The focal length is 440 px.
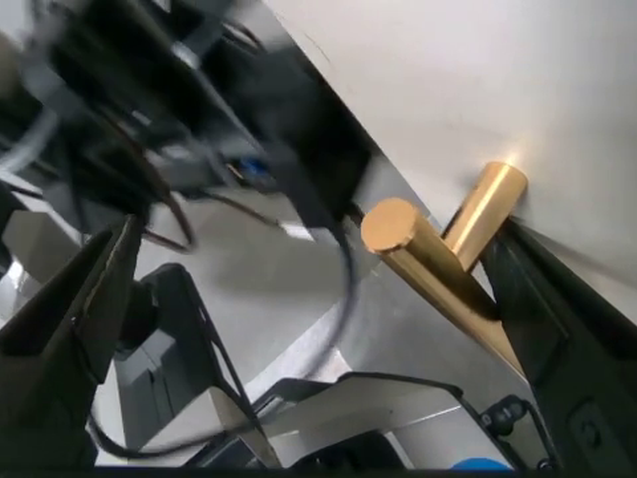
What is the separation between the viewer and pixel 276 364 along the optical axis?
959mm

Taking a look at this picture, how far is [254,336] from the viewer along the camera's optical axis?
2.882 ft

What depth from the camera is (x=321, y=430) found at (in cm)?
58.5

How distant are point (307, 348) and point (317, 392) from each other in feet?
1.01

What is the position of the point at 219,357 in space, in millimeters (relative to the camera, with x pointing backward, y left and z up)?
(-452, 106, -126)

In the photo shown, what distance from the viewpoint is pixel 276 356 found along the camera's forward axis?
3.127 feet

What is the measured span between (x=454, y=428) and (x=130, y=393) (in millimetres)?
361

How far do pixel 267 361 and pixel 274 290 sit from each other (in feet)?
0.69

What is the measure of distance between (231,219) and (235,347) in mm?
308

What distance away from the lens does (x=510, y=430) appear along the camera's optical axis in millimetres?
494

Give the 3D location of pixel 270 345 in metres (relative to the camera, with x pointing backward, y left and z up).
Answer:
(-0.921, 0.105, -0.228)

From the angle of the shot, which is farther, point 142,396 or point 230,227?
point 230,227

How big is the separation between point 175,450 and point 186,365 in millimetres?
81

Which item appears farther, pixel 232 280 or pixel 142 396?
pixel 232 280

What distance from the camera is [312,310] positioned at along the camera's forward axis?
921 mm

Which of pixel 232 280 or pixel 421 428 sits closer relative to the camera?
pixel 421 428

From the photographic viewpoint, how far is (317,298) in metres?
0.91

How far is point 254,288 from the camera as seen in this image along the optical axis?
0.80 meters

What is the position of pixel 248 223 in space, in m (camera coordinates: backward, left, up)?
(-0.707, 0.116, 0.025)

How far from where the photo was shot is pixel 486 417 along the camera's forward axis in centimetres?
50.6

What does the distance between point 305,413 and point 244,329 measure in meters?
0.28
